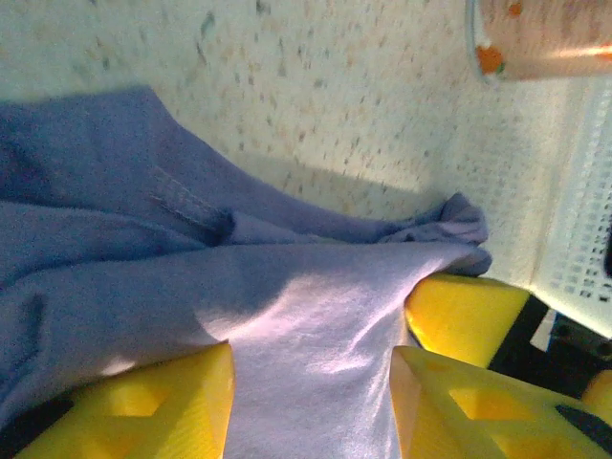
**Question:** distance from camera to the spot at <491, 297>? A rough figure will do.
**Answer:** ~17 centimetres.

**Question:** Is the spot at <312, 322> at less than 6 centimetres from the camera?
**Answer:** No.

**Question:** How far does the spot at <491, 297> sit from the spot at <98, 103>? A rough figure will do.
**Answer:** ~17 centimetres.

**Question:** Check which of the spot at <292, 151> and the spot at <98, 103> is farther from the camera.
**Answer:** The spot at <292, 151>.

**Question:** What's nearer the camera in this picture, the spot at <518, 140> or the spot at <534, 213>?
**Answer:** The spot at <518, 140>.

